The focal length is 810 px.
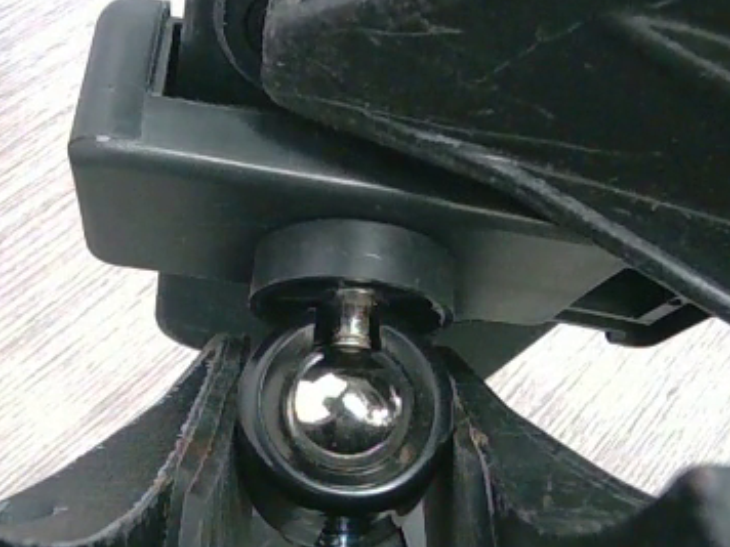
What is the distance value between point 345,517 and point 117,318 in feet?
0.668

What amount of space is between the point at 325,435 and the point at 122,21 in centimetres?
5.5

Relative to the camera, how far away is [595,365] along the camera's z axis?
305 millimetres

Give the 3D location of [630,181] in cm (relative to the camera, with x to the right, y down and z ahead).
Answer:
(2.7, -0.9, 8.1)

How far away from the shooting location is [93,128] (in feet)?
0.288

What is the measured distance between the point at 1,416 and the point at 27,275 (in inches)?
2.07

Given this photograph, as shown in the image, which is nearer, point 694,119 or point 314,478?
point 694,119

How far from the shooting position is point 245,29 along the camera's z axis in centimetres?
8.8

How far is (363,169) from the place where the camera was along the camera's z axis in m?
0.094

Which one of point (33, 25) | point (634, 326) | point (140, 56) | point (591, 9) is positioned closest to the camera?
point (591, 9)

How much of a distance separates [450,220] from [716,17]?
4.2cm

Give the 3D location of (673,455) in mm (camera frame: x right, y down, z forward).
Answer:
(112, 66, 292)

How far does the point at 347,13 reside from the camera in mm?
73

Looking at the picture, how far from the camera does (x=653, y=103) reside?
7.1 cm

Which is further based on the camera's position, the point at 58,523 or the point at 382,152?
the point at 382,152

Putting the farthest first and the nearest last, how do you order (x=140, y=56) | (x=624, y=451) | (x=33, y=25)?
(x=33, y=25)
(x=624, y=451)
(x=140, y=56)

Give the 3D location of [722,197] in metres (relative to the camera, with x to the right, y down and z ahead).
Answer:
(0.036, -0.008, 0.080)

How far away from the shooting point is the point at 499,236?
10.1 centimetres

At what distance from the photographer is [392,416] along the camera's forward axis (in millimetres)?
101

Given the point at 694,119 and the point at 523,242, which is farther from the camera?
the point at 523,242

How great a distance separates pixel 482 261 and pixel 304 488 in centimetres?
3.7

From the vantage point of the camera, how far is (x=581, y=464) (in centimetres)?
9.1

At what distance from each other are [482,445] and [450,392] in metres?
0.015
